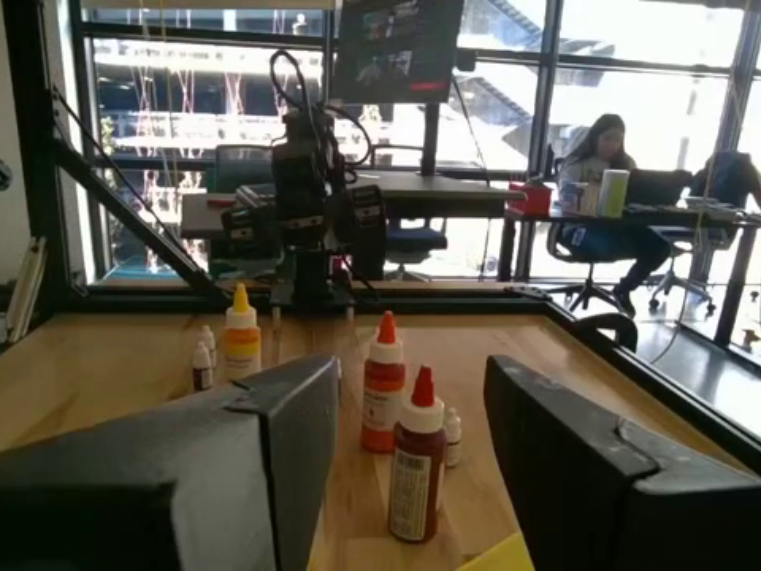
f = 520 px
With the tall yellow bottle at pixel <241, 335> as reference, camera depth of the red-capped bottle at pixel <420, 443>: closer.
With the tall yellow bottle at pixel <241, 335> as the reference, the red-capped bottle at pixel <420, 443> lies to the right in the picture.
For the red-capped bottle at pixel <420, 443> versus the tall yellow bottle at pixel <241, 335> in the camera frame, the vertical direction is down.
